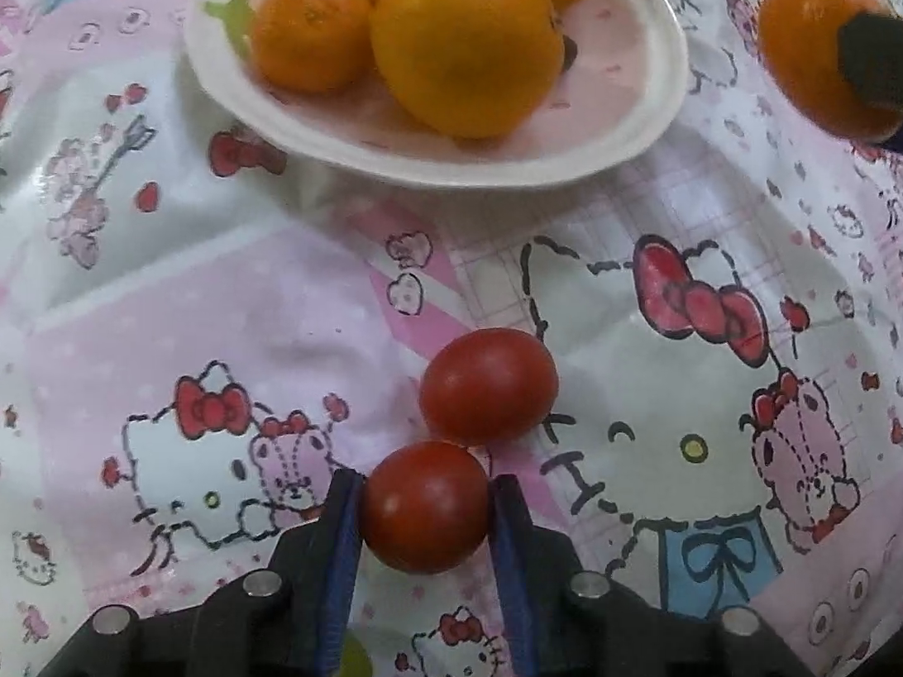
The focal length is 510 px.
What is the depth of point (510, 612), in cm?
8.3
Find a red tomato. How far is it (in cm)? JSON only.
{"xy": [427, 498], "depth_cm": 10.7}
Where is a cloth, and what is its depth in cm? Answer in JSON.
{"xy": [114, 331], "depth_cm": 13.7}
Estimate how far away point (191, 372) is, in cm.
14.0
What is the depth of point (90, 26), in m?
0.15
